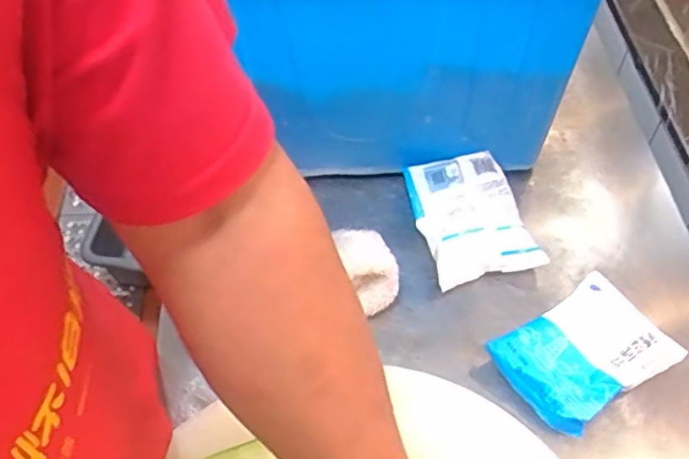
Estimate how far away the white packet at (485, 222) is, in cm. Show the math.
Edge pixels: (472, 153), (504, 273)
Physical size ≈ 14.0 cm
Apparent size = √((504 - 472)² + (273 - 153)²) = 124 px
Focal length ≈ 630 px
Depth = focal length × physical size / apparent size = 630 × 14.0 / 124 = 71.1 cm
